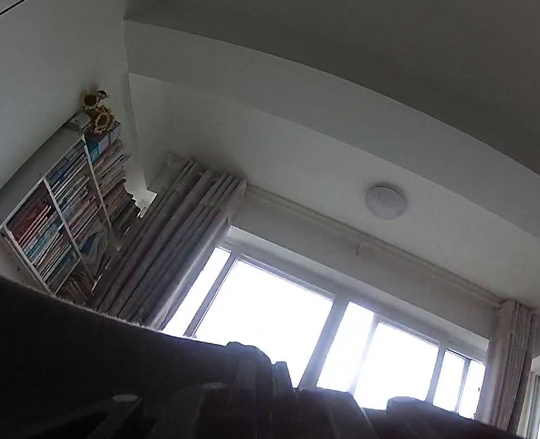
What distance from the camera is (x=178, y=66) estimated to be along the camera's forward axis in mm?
2045

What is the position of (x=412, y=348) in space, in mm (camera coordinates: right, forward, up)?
(958, 2487, -836)

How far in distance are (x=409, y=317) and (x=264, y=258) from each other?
107.9 centimetres

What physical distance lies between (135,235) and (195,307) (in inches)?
22.97

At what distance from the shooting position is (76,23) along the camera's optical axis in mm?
1566

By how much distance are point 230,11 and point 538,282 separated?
95.79 inches

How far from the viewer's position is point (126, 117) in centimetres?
224.3

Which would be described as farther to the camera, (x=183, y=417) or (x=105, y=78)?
(x=105, y=78)

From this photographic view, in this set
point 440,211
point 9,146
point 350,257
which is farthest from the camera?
point 350,257

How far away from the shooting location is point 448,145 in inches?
67.27

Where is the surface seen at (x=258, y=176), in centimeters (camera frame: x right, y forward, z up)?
(-7.7, 268.5, 28.7)

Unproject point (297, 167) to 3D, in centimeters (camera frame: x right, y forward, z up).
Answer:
(16.9, 248.6, 32.1)

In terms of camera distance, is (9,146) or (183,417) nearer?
(183,417)

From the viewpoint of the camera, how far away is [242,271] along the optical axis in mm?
2665

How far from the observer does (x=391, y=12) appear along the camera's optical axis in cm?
157.0

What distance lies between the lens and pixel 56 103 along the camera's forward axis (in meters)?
1.652

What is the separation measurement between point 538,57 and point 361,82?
826 millimetres

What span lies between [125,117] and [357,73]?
1319 millimetres

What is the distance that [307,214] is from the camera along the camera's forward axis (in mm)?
2707

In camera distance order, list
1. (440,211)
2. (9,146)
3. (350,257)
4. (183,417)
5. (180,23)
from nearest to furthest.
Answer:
(183,417) → (9,146) → (180,23) → (440,211) → (350,257)

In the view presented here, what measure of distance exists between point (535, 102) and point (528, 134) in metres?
0.175

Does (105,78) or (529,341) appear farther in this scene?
(529,341)

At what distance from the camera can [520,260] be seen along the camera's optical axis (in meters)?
2.177
